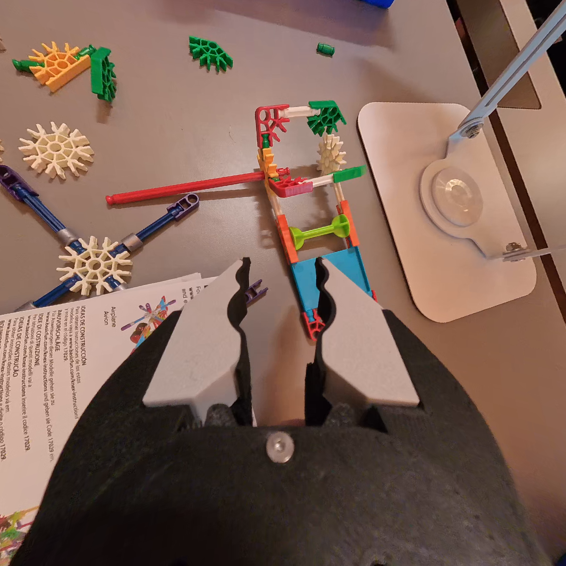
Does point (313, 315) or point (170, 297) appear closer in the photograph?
point (170, 297)

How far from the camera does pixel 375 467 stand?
47 millimetres

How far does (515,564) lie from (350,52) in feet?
1.175

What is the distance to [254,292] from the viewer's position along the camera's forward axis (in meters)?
0.177

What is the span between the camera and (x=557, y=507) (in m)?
0.212

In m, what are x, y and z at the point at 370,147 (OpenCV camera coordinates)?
(0.085, -0.131, 0.230)

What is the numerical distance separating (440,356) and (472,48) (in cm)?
40.2

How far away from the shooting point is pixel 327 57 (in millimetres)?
240

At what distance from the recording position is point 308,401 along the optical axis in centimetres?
17.4

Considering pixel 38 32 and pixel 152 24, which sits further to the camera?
pixel 152 24

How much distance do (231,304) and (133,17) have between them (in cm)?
26.4

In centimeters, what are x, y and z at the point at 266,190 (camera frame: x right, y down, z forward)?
(-1.4, -7.7, 19.7)

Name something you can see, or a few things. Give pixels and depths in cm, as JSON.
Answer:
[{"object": "grey table", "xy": [183, 128], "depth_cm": 18.7}, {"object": "printed instruction sheet", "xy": [76, 352], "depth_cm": 12.3}]

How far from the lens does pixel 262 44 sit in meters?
0.222

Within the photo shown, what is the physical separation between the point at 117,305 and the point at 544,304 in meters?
0.394

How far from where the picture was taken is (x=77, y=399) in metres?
0.119

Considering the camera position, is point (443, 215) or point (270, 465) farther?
point (443, 215)

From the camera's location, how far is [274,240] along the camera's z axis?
190mm
